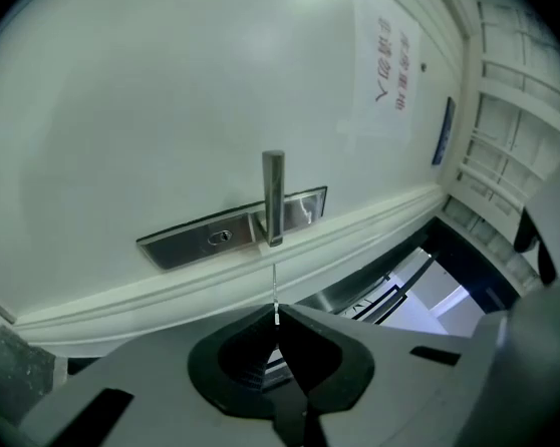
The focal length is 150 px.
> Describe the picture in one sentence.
A gripper with black fingers is in front of a white door that has a metal handle and plate and a paper sign with red writing, seen at a sideways angle.
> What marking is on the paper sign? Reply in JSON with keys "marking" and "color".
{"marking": "handwritten-style characters", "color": "red"}
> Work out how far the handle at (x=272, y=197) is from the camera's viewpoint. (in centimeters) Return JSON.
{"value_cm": 18.1}
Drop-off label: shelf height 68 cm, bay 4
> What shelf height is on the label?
68 cm
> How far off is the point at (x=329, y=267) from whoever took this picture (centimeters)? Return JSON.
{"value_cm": 36.9}
